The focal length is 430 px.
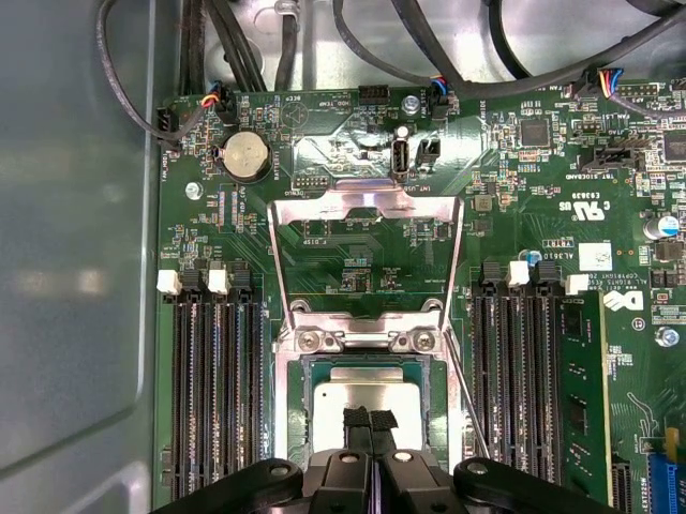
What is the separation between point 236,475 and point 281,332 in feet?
0.26

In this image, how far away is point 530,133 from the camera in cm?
17.8

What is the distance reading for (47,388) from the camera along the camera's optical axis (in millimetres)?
124

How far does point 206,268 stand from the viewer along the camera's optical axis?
182mm

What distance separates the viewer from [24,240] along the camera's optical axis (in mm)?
116

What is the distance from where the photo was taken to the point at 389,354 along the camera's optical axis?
171 millimetres

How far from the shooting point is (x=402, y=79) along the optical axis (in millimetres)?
193

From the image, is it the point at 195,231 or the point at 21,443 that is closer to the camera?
the point at 21,443

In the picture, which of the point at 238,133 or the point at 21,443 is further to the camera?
the point at 238,133

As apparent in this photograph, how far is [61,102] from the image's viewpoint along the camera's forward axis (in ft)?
0.43

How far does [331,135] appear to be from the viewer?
7.22 inches

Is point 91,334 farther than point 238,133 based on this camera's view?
No

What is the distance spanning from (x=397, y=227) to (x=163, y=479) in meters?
0.14

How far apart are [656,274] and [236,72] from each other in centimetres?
20.3

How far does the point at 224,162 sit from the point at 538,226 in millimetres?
135

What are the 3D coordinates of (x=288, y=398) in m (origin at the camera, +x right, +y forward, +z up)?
(-0.022, 0.175, -0.056)

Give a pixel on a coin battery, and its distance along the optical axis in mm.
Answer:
[245, 156], 179 mm

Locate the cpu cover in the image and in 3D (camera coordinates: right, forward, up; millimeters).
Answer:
(366, 202), at (9, 177, 25)

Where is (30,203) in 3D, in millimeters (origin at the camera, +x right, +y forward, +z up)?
(-88, 118, 17)
